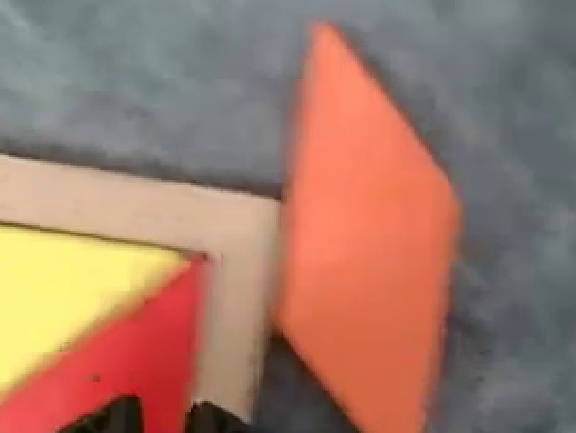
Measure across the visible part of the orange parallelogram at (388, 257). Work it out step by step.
True size ≈ 2.7 cm
Endpoints: (281, 243), (450, 266)
Apparent size = √((450 − 281)² + (266 − 243)²) = 171 px
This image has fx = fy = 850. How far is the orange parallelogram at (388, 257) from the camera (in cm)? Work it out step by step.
Depth = focal length × true size / apparent size = 850 × 2.7 / 171 = 13.4 cm
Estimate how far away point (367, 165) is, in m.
0.14
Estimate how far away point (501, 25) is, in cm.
14.3
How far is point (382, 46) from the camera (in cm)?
14.1
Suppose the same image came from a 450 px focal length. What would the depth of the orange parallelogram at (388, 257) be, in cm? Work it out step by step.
Depth = focal length × true size / apparent size = 450 × 2.7 / 171 = 7.1 cm
